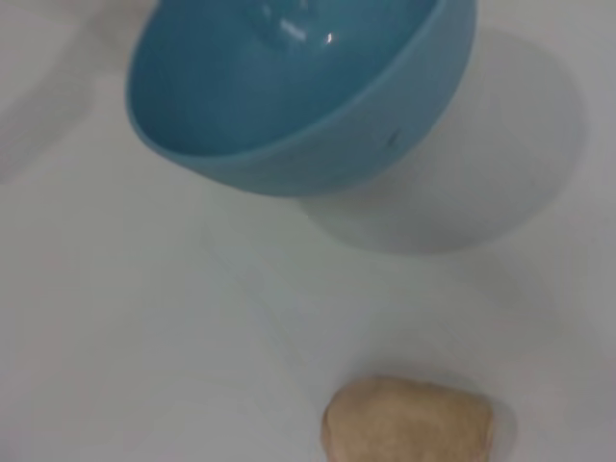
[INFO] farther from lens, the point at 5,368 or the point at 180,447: the point at 5,368
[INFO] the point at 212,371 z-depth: 271 mm
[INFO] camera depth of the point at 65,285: 320 mm
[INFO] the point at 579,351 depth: 225 mm
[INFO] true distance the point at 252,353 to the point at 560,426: 131 mm
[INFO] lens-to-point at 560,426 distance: 215 mm
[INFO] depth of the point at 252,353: 269 mm
